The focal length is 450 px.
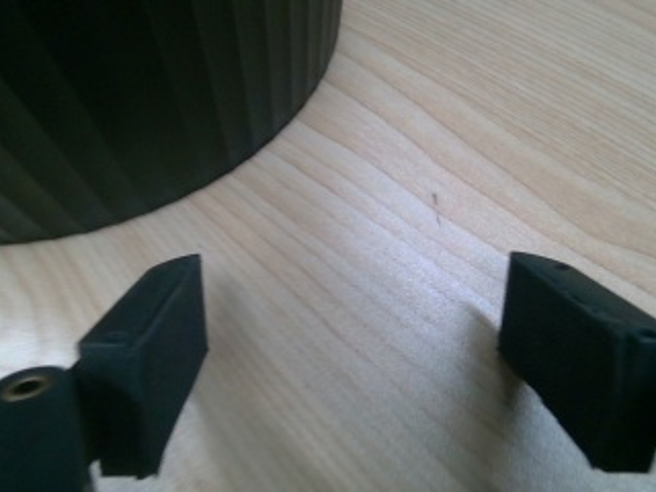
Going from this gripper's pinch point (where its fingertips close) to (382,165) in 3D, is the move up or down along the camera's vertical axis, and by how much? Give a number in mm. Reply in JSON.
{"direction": "up", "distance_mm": 31}

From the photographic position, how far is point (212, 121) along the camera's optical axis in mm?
97

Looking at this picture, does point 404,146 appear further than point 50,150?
Yes

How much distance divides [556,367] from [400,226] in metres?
0.06

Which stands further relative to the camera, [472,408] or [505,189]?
[505,189]

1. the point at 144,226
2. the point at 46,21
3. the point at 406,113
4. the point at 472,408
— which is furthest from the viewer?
the point at 406,113

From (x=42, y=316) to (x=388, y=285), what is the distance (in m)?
0.09

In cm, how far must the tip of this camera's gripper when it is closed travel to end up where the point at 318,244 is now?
1.2

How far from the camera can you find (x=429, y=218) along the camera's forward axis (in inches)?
4.85

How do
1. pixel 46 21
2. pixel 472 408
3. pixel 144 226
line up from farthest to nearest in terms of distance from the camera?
pixel 144 226
pixel 472 408
pixel 46 21

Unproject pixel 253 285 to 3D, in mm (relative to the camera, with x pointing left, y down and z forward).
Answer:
(19, 10, 113)

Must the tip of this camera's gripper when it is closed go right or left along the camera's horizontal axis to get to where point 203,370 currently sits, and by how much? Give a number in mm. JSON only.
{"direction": "left", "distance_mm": 34}

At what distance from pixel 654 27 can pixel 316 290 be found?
159 mm

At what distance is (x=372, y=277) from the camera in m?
0.11

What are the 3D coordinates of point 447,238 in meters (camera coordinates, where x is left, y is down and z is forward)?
(-0.032, -0.002, 0.120)

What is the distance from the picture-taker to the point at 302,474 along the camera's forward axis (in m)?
0.09

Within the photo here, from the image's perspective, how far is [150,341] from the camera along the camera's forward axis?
62mm

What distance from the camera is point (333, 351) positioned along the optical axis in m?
0.10

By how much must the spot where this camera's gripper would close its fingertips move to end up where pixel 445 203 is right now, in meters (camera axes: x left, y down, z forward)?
(-0.028, -0.018, 0.013)

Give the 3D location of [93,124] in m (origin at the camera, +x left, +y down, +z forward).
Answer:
(0.049, -0.025, 0.091)

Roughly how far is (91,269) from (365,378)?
0.08 metres

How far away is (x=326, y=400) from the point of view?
0.326 feet

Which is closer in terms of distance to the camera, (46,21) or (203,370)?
(46,21)

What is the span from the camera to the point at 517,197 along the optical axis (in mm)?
127

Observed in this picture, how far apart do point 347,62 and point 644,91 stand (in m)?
0.10

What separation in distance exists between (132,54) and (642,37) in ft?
0.56

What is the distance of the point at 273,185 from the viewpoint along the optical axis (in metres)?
0.13
